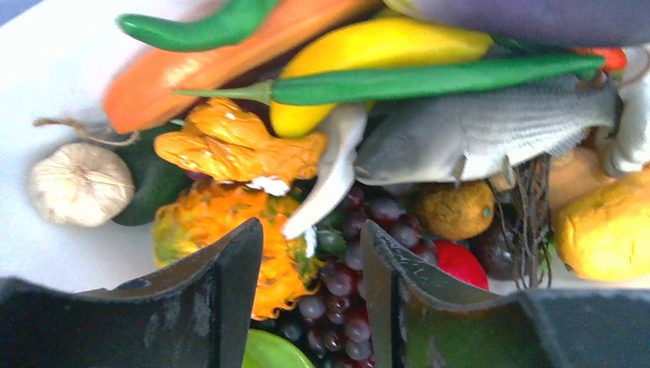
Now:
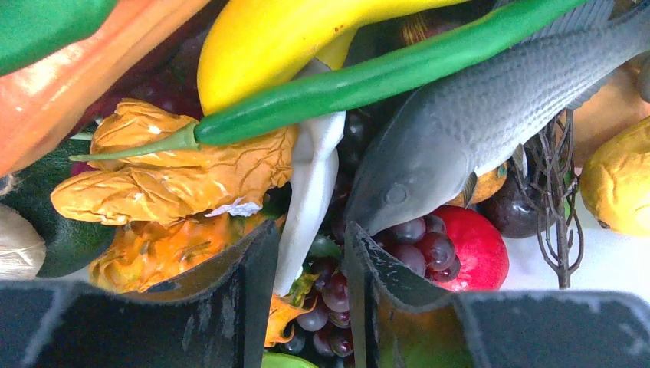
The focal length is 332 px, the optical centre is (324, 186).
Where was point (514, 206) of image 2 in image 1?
[498, 248]
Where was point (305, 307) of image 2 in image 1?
[309, 287]
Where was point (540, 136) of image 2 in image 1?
[520, 189]
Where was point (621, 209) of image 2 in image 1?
[579, 252]
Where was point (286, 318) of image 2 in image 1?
[292, 289]
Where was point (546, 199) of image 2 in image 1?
[523, 240]
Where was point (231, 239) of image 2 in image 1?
[266, 209]
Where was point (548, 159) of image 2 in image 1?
[525, 207]
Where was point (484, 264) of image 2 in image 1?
hidden
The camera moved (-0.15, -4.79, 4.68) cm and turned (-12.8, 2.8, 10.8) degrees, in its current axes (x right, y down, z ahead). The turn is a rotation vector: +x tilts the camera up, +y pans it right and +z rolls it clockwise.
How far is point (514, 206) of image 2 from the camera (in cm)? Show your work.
In image 1: (498, 248)
Lens distortion: small
With the camera's turn undone = (498, 248) rotated by (12.8, -2.8, -10.8) degrees = (478, 142)
Parallax in y = 142 − 206 = -64 px
Pixels from centre = 142 − 186 = -44 px
Depth = (focal length × move down − pixels from centre × move ahead) ÷ parallax = (332 × (-4.79) − (-44) × 4.68) ÷ (-64) = (-1590.28 − (-205.92)) ÷ (-64) = -1384.36 ÷ (-64) = 21.6 cm
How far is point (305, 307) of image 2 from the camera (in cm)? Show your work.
In image 1: (309, 287)
Lens distortion: small
With the camera's turn undone = (309, 287) rotated by (12.8, -2.8, -10.8) degrees = (305, 213)
Parallax in y = 213 − 307 = -94 px
Pixels from centre = 213 − 186 = 27 px
Depth = (focal length × move down − pixels from centre × move ahead) ÷ parallax = (332 × (-4.79) − 27 × 4.68) ÷ (-94) = (-1590.28 − 126.36) ÷ (-94) = -1716.64 ÷ (-94) = 18.3 cm
